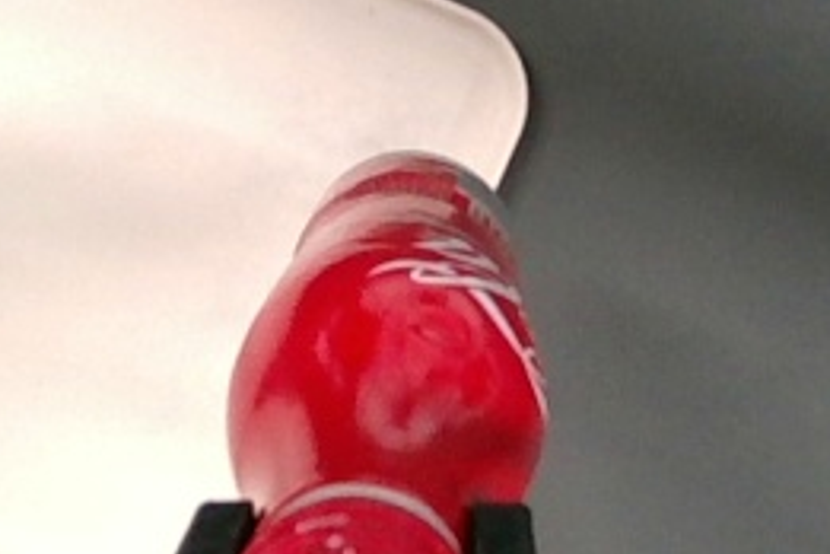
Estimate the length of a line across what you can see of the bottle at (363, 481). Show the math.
Physical size ≈ 3.9 cm
Edges: (237, 476), (526, 489)
Apparent size = √((526 − 237)² + (489 − 476)²) = 289 px
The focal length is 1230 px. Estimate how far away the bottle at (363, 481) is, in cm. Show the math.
Depth = focal length × physical size ÷ apparent size = 1230 × 3.9 ÷ 289 = 16.6 cm
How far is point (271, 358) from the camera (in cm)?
17.2
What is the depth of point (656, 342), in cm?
45.2
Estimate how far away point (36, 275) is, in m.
0.45
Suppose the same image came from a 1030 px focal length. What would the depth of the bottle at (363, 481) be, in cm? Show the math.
Depth = focal length × physical size ÷ apparent size = 1030 × 3.9 ÷ 289 = 13.9 cm
